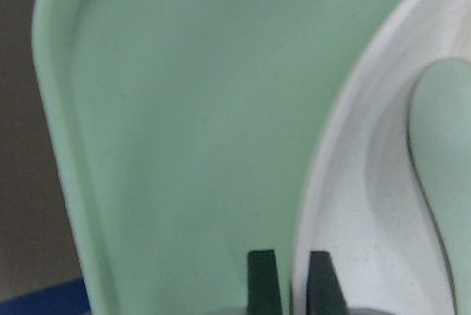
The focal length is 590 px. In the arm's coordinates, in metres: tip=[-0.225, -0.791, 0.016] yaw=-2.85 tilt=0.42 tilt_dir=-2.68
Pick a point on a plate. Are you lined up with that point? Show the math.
Plate: at (365, 212)
Where the gripper would land: (270, 274)
Gap right in the image ≈ 0.028 m
Gap up in the image ≈ 0.018 m
Image right, in the arm's axes = (cos(yaw), sin(yaw)) = (cos(-2.85), sin(-2.85)) = (-0.958, -0.287)
Image up, in the arm's axes = (-sin(yaw), cos(yaw)) = (0.287, -0.958)
Move = gap right × image right + gap up × image up = 0.028 × (-0.958, -0.287) + 0.018 × (0.287, -0.958) = (-0.022, -0.025) m
Goal = tip + move = (-0.225, -0.791) + (-0.022, -0.025) = (-0.247, -0.816) m
Length of the move = √((-0.022)² + (-0.025)²) = 0.033 m
Lined up (within 0.02 m)? 0.033 ≥ 0.02, so no
